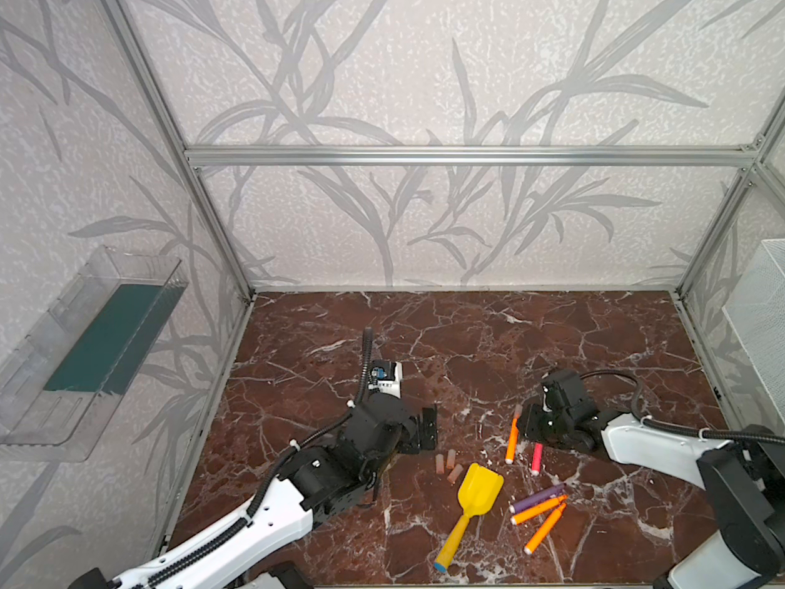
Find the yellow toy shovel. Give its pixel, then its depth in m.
(480, 491), 0.882 m
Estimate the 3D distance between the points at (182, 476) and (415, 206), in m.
0.77
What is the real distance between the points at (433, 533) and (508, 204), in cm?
73.4
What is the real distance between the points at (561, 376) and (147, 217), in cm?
82.6
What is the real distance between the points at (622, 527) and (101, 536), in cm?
90.3
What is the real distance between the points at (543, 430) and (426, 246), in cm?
57.1
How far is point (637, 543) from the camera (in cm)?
83.1
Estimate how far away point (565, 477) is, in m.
0.91
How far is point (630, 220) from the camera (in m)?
1.12
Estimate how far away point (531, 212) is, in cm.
110.4
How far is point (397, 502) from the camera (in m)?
0.88
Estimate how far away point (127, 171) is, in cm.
82.9
